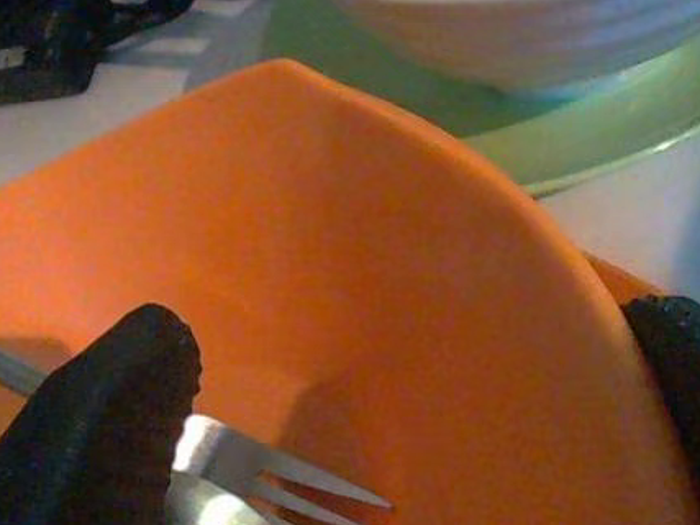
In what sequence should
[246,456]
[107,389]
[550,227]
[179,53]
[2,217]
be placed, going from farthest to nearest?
1. [179,53]
2. [2,217]
3. [246,456]
4. [550,227]
5. [107,389]

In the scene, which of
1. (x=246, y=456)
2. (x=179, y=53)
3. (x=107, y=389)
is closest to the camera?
(x=107, y=389)

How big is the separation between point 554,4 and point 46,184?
0.412 ft

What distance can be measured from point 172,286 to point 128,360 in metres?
0.088

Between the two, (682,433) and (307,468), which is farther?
(307,468)

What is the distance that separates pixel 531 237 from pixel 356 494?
7.1 centimetres

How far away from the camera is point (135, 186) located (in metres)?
0.164

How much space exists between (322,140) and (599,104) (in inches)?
3.62

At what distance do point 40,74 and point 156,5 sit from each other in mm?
69

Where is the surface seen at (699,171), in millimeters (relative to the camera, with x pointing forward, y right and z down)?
(183, 96, -25)

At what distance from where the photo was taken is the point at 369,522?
13.7 cm

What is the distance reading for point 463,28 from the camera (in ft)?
0.497

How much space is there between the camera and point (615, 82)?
196 millimetres

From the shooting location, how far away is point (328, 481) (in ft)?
0.457

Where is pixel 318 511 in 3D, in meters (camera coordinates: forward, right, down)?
(0.137, -0.007, 0.052)

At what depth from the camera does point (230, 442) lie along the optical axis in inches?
5.32

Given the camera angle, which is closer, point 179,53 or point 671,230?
point 671,230

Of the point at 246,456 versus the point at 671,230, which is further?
the point at 671,230

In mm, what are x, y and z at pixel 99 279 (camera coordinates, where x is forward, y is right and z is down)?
(171, -64, 5)

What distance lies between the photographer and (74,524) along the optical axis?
2.57 inches

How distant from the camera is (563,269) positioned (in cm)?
9.6

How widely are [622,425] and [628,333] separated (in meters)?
0.013

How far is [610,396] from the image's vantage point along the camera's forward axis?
0.283 ft
